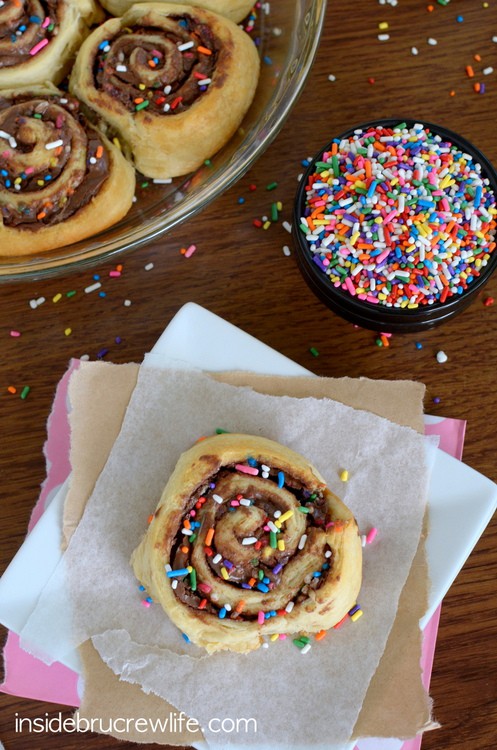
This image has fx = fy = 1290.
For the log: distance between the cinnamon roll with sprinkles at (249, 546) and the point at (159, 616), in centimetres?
4.2 cm.
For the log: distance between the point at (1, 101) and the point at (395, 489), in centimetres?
18.9 cm.
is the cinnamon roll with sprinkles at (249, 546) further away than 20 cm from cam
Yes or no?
Yes.
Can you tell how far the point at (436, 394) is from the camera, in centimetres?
45.5 cm.
